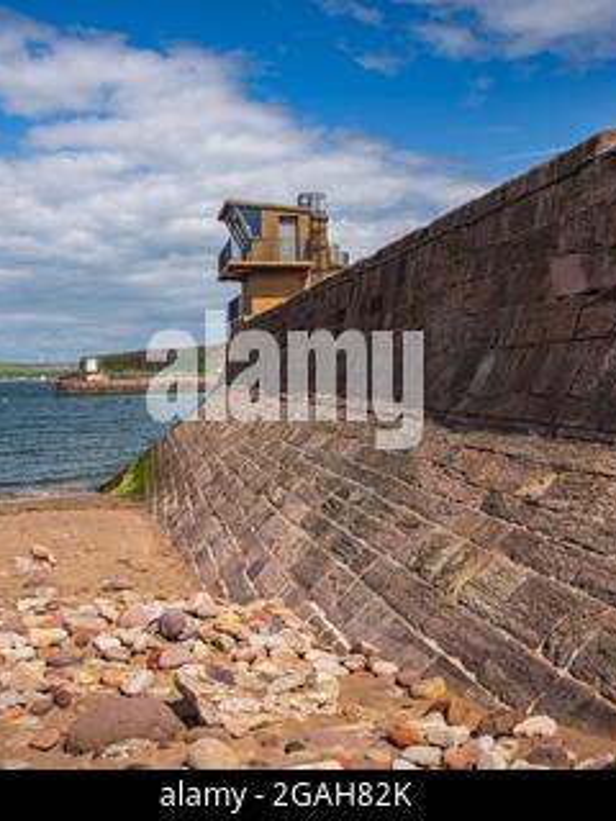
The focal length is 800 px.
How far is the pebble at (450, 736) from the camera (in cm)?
339.6
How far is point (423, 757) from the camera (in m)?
3.291
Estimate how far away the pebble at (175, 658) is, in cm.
528.9
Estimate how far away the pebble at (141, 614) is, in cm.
641.2
